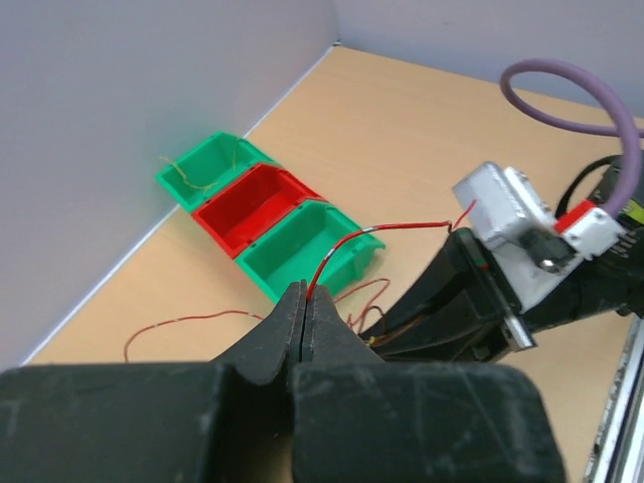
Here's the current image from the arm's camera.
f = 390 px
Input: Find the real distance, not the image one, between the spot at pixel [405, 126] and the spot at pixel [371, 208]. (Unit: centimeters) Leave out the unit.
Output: 20.3
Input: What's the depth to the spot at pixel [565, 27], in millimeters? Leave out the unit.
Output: 648
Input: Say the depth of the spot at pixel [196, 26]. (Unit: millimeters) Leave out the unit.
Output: 608
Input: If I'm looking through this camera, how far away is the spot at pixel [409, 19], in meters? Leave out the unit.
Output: 0.798
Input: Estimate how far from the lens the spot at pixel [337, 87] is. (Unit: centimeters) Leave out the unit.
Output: 83.9
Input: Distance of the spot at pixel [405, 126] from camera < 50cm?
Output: No
